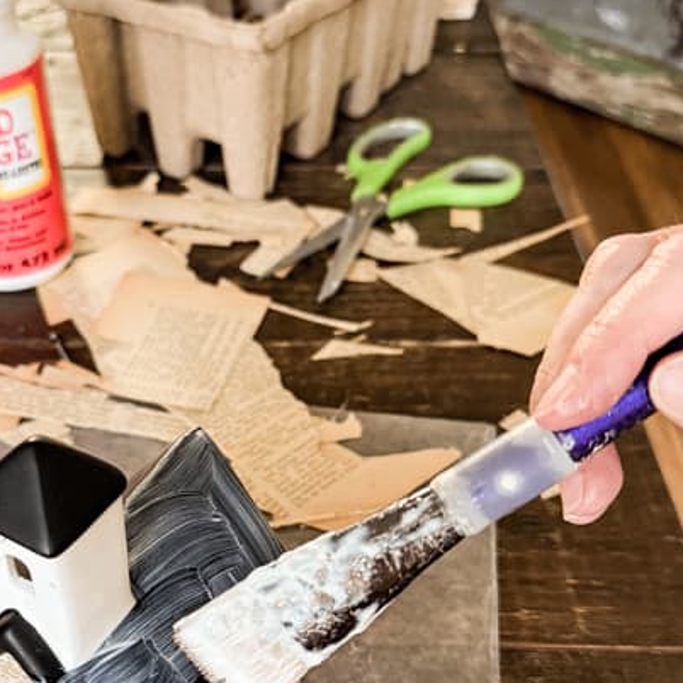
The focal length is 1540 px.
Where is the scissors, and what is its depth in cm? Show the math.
Location: (405, 197)
Endpoints: (270, 270), (502, 157)
Size in the image = √((502 − 270)² + (270 − 157)²) = 258 px
Physical size ≈ 12.5 cm
Depth = focal length × physical size / size in the image = 1540 × 12.5 / 258 = 74.6 cm
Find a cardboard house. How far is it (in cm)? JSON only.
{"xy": [109, 648], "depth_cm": 46.0}
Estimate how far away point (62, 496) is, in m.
0.43
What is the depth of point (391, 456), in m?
0.62
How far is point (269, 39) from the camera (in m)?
0.68
